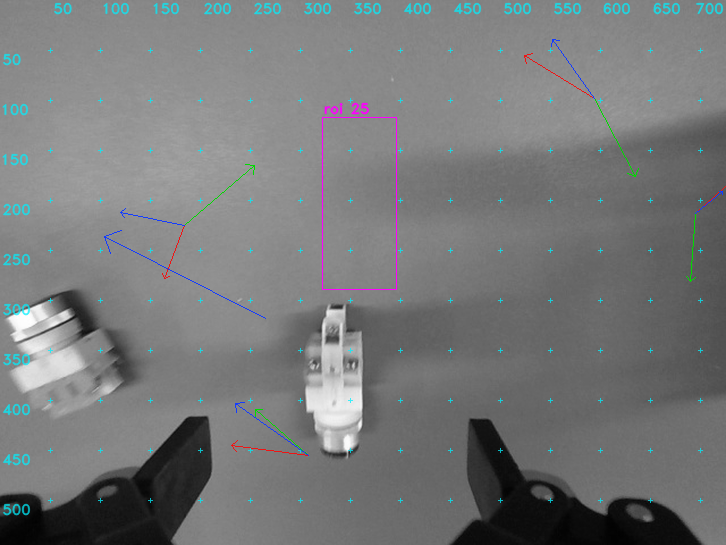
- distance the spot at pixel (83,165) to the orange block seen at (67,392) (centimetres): 12
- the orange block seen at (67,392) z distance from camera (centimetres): 24
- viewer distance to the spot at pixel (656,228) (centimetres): 25
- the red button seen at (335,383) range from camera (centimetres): 23
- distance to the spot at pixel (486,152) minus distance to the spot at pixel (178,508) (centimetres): 11
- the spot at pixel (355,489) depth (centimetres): 29
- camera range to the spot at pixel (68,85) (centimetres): 23
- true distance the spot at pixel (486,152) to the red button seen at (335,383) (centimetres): 15
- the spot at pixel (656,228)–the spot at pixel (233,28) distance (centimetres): 26
